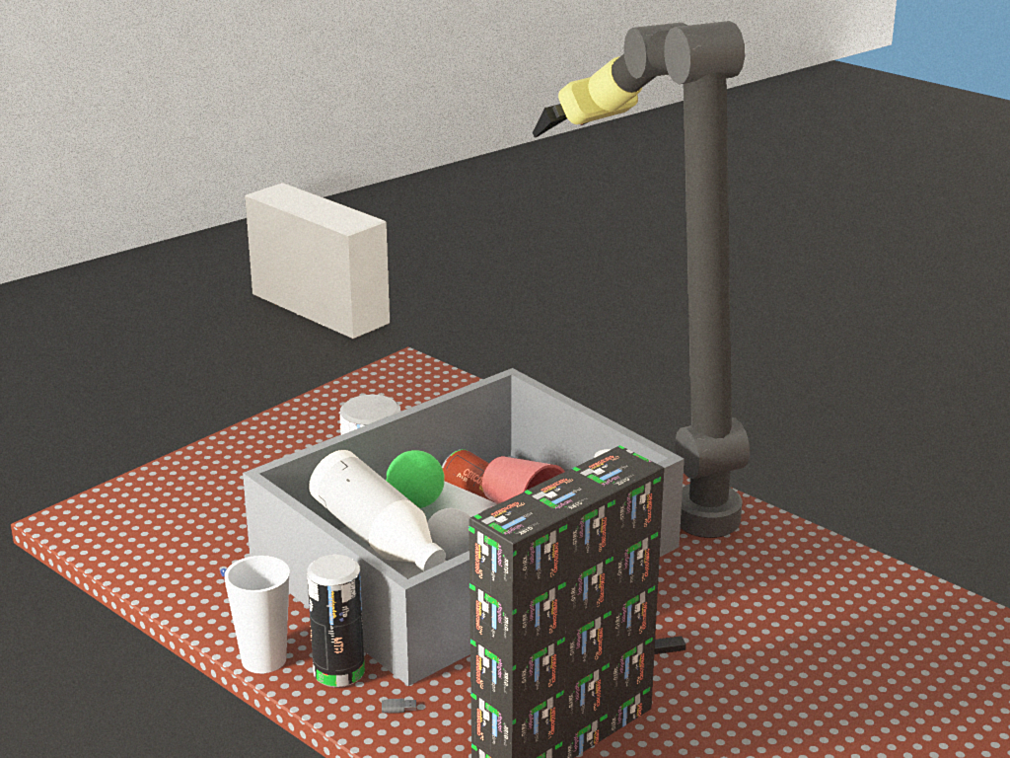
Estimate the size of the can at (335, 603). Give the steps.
True span ≈ 14.1 cm
Opposite edges: (332, 554), (341, 687)
Span in the image = √((341 − 332)² + (687 − 554)²) = 133 px
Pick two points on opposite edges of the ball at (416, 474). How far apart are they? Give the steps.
True span ≈ 6.4 cm
Opposite edges: (396, 458), (440, 494)
Span in the image = √((440 − 396)² + (494 − 458)²) = 57 px
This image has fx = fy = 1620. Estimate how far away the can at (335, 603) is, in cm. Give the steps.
Depth = focal length × true span ÷ span in the image = 1620 × 14.1 ÷ 133 = 171.7 cm
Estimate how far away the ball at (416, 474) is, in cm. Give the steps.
Depth = focal length × true span ÷ span in the image = 1620 × 6.4 ÷ 57 = 181.9 cm
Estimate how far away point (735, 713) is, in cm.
162.9
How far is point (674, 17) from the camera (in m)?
5.794
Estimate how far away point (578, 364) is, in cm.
405.5
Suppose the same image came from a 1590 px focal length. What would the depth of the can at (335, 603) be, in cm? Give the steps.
Depth = focal length × true span ÷ span in the image = 1590 × 14.1 ÷ 133 = 168.6 cm
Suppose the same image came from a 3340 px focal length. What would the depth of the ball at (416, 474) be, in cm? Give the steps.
Depth = focal length × true span ÷ span in the image = 3340 × 6.4 ÷ 57 = 375.0 cm
